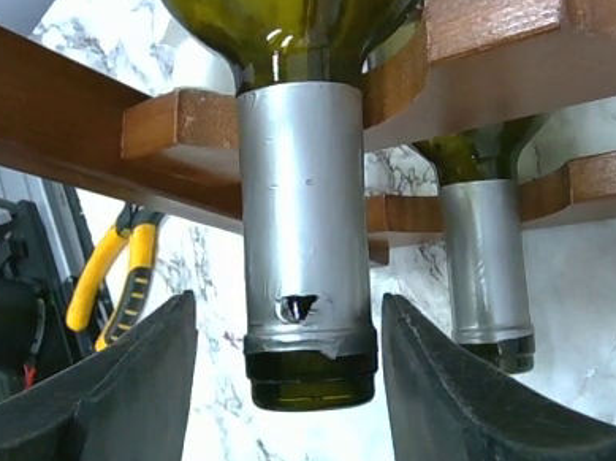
[request] Relative to the hand, does the olive wine bottle seen at (474, 162) fall on the left or right?
[A] right
[B] left
[reply] [A] right
[request] Is the wine rack seen at (558, 30) on the gripper's line, within 0.04 meters?
[A] No
[B] Yes
[reply] [A] No
[request] How far forward must the end effector still travel before its fingertips draw level with the wine rack seen at (558, 30)?
[A] 0.014 meters
[B] 0.028 meters
[reply] [A] 0.014 meters
[request] Would the olive wine bottle seen at (474, 162) remain out ahead of the end effector after it moves 0.05 meters forward?
[A] Yes
[B] No
[reply] [A] Yes
